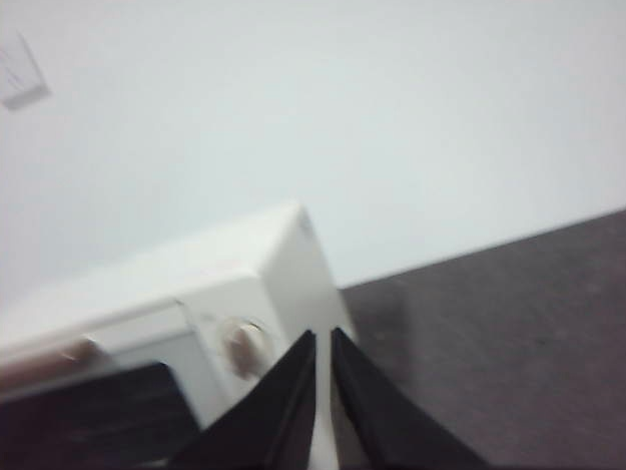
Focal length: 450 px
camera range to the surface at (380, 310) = 25 inches
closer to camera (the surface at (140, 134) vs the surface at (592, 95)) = the surface at (592, 95)
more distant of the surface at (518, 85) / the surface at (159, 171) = the surface at (159, 171)
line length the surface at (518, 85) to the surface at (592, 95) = 4 inches
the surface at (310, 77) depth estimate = 26 inches
